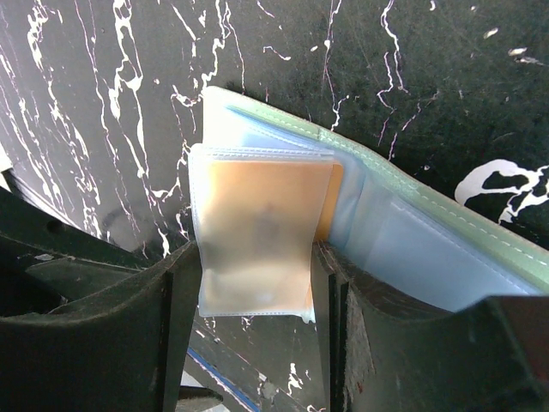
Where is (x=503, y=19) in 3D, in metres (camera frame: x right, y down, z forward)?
(0.056, -0.046, 0.082)

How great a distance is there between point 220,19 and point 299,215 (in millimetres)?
85

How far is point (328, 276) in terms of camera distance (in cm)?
10.6

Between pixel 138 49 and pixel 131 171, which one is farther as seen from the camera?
pixel 131 171

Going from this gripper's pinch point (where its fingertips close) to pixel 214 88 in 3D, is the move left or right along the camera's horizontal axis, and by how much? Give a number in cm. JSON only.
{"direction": "left", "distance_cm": 1.9}

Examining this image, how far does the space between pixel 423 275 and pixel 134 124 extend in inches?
7.43

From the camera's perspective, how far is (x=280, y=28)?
12.1 cm

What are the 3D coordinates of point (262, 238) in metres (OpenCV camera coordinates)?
(-0.005, 0.012, 0.139)

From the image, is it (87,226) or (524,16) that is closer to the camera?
(524,16)

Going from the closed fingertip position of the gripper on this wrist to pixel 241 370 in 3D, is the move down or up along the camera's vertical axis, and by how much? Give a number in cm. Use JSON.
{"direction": "down", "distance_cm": 12.2}

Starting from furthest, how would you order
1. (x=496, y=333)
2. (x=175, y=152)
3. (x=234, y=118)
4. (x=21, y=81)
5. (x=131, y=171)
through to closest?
(x=21, y=81)
(x=131, y=171)
(x=175, y=152)
(x=234, y=118)
(x=496, y=333)

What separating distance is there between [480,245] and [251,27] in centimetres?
11.0

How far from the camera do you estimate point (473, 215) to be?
3.95 inches

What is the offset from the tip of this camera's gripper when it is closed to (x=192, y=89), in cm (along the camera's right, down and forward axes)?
(-3.2, -7.5, 1.6)

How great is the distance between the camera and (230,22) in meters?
0.133

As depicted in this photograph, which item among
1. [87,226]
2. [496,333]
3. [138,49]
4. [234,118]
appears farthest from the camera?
[87,226]

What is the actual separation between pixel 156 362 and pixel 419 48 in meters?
0.110

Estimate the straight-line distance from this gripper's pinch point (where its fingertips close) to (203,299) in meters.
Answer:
0.038

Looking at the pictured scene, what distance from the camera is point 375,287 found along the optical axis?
0.297 ft

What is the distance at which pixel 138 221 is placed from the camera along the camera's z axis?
28.1 cm

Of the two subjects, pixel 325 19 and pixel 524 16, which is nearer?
pixel 524 16

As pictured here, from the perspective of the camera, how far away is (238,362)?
286mm

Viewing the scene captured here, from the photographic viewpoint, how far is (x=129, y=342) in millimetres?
64

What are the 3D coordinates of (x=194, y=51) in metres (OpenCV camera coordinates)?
(-0.037, -0.071, 0.152)

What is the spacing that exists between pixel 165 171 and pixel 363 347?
0.581 ft

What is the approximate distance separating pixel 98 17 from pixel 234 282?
0.547 ft

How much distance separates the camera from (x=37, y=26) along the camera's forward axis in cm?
24.0
